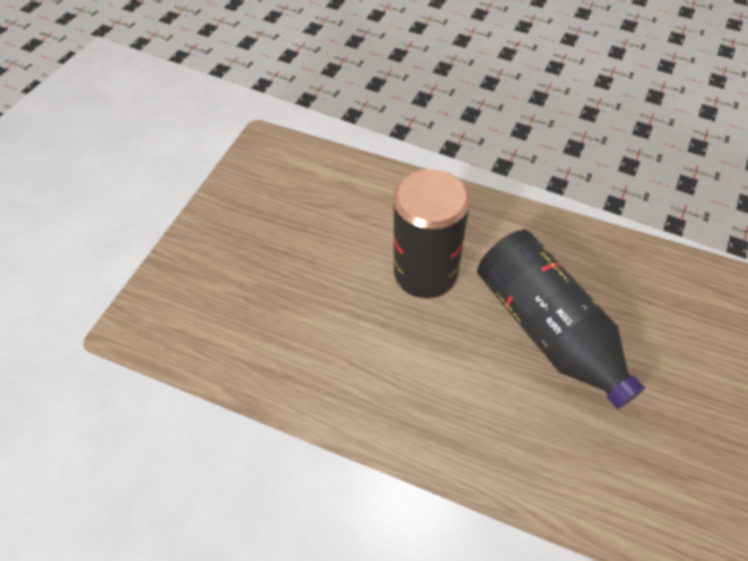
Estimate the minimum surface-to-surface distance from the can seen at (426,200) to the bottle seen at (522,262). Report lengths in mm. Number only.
17
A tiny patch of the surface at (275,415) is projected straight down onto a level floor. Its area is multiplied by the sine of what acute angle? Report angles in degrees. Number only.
90
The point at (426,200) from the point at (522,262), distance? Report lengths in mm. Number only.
109
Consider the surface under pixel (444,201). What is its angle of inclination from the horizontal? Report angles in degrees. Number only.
0
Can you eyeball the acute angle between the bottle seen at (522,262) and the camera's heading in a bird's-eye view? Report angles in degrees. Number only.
28
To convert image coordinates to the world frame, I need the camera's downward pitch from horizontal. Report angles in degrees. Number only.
57
